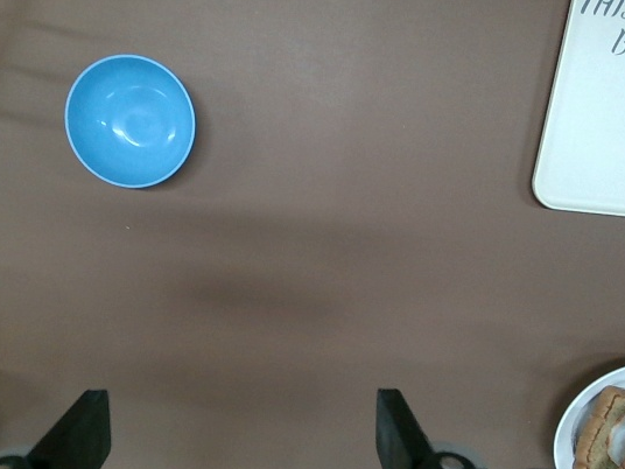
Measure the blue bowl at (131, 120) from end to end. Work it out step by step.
Physical span ≈ 13.6 cm
Opposite edges: (130, 55), (130, 188)
Span in pixels = 188 - 55 = 133 px
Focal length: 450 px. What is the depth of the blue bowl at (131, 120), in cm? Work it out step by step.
Depth = focal length * physical span / span in pixels = 450 * 13.6 / 133 = 46.0 cm
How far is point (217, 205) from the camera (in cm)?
53.5
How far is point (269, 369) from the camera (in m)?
0.579
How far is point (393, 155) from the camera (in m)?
0.524
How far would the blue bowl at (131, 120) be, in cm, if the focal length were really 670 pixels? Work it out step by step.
Depth = focal length * physical span / span in pixels = 670 * 13.6 / 133 = 68.5 cm
